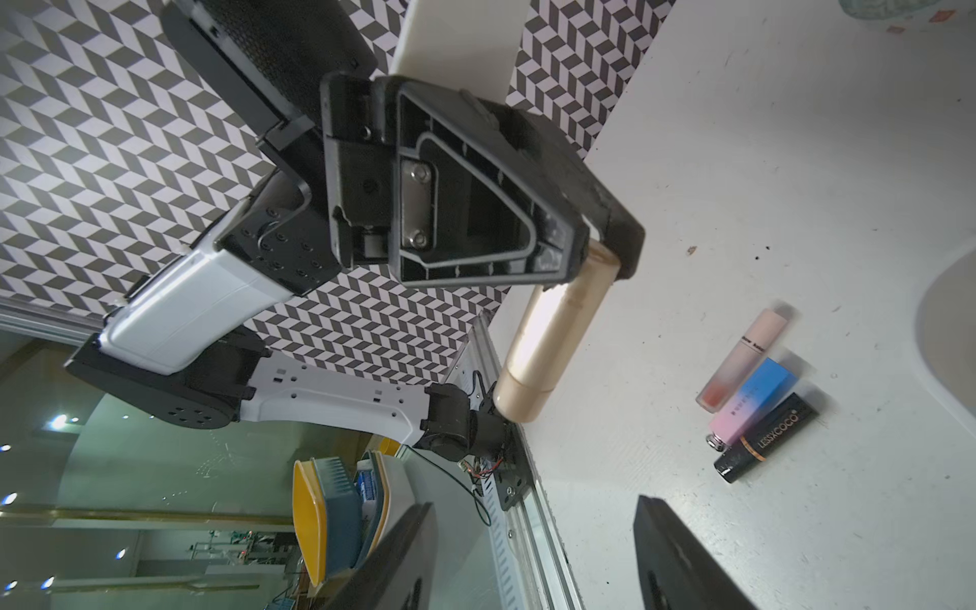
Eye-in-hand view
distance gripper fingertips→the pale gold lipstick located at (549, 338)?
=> 4.9 cm
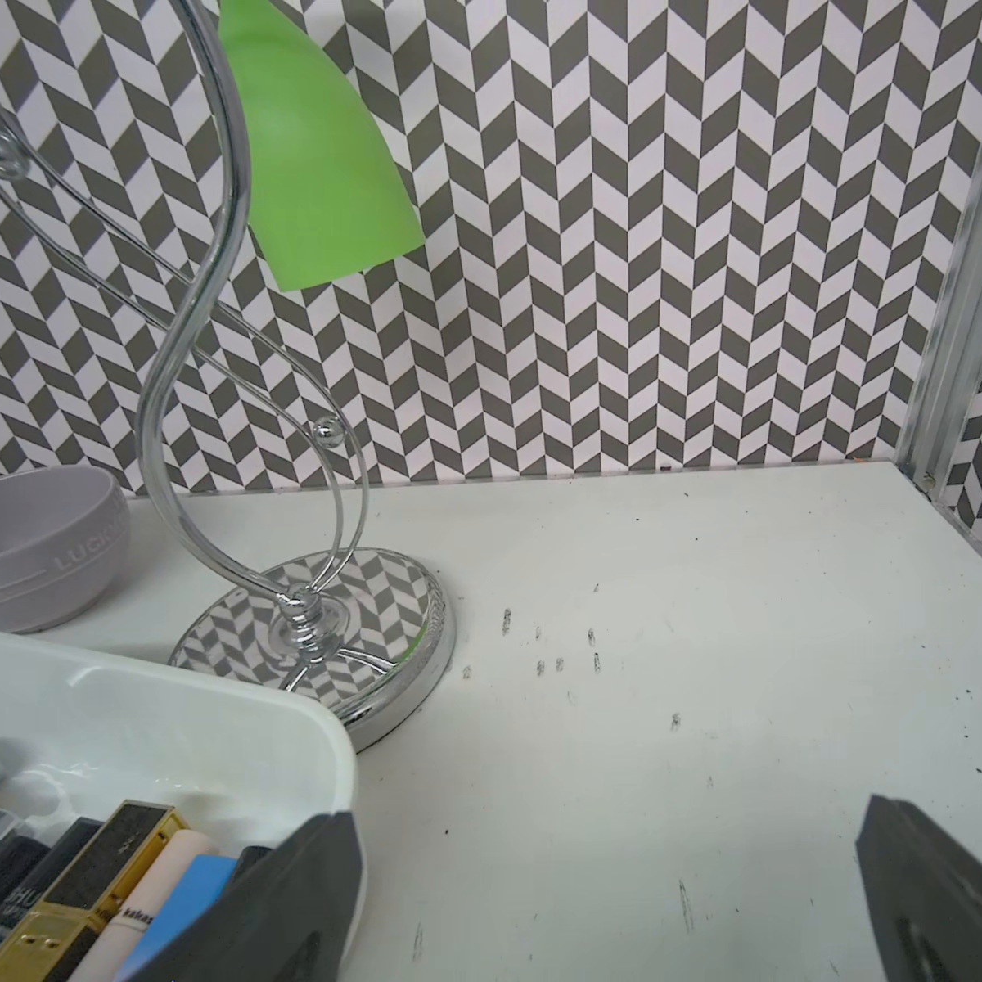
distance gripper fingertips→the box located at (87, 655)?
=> 24.7 cm
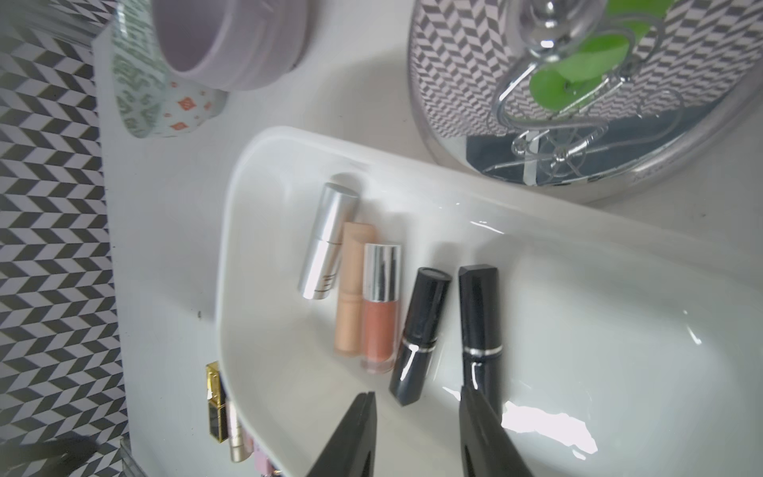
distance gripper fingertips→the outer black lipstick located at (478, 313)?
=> 5.0 cm
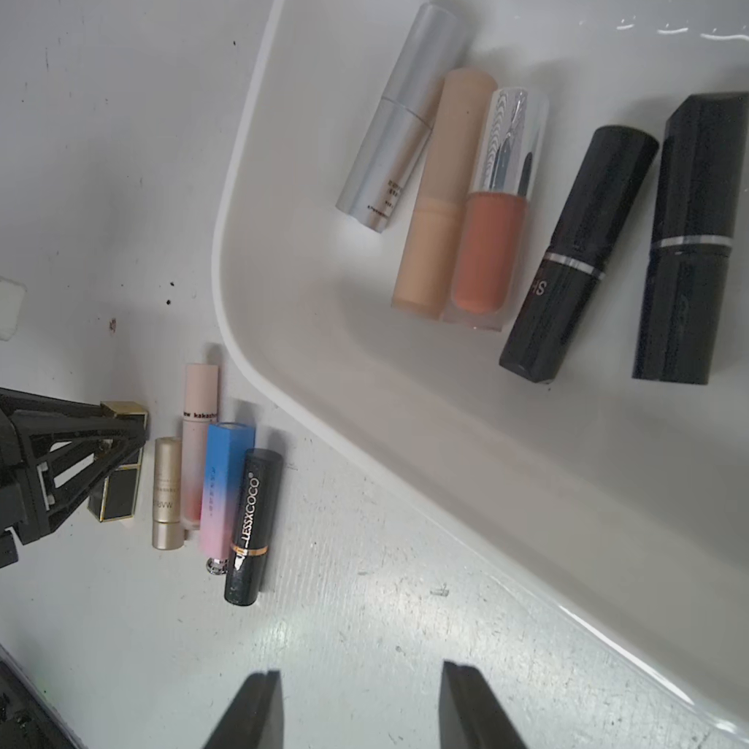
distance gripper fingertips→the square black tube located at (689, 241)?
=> 14.1 cm
